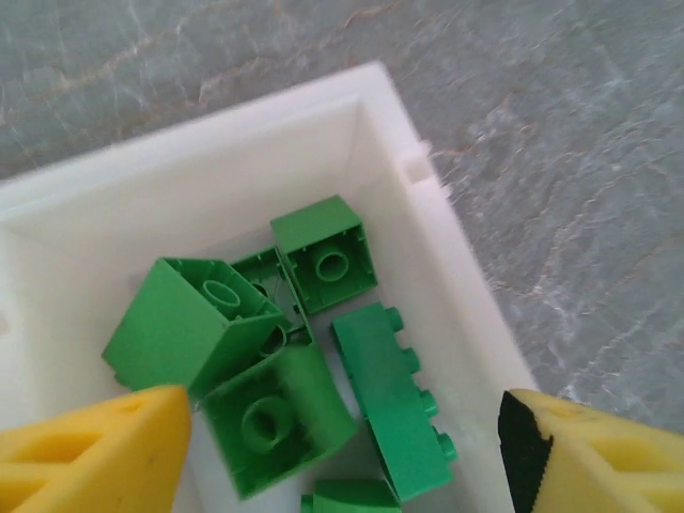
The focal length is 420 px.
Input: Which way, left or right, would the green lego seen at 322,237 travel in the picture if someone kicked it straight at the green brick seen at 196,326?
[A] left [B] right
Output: A
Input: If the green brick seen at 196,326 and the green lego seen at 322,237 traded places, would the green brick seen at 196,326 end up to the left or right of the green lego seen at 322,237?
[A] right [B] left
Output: A
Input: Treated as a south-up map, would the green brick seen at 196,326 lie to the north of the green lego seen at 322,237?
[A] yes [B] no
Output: A
